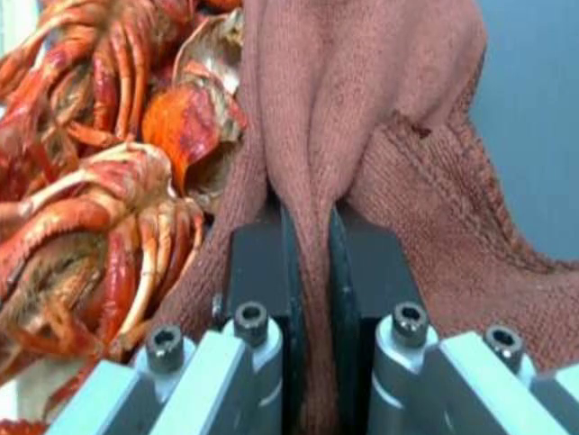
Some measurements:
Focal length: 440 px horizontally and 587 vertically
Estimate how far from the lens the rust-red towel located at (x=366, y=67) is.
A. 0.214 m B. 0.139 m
B

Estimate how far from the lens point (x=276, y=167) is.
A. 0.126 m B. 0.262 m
A

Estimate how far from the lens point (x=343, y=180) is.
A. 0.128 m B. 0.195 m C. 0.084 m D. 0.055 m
A

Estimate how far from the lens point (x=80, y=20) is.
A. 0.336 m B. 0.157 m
B

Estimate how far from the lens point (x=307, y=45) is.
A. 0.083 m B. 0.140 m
B

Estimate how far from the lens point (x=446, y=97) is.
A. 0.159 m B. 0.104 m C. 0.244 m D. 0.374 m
A

